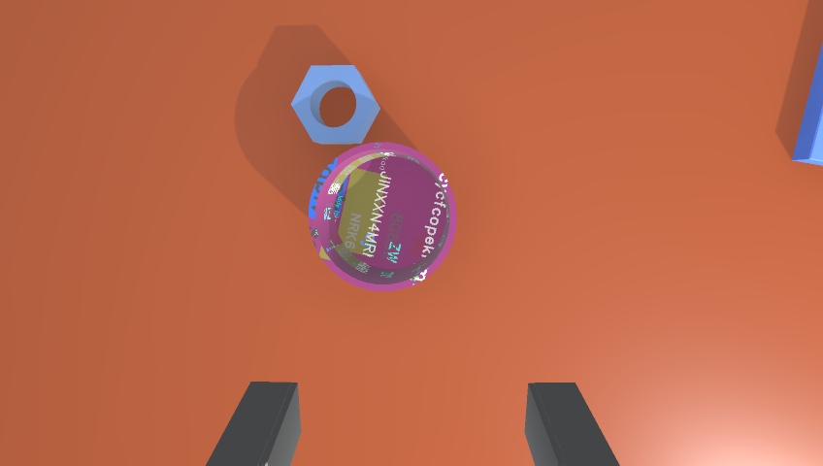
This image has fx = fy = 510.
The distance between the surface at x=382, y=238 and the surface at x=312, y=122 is 60 mm.
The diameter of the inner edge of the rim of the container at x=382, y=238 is 54 mm.
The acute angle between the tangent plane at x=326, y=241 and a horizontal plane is 88°.
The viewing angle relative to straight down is 7°.
